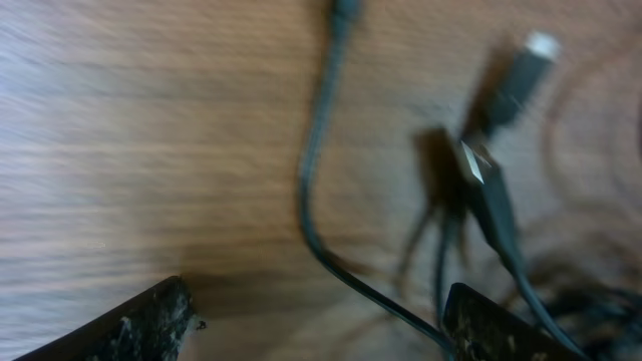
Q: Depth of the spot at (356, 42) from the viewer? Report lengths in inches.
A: That's 3.8 inches.
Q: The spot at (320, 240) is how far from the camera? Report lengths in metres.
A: That's 0.107 metres.
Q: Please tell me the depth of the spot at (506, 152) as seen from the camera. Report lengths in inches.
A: Around 4.7 inches.
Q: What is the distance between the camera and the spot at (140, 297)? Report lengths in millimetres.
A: 76 millimetres from the camera.
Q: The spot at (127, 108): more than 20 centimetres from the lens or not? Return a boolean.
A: false
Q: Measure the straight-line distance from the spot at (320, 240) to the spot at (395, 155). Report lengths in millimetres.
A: 37 millimetres or so.
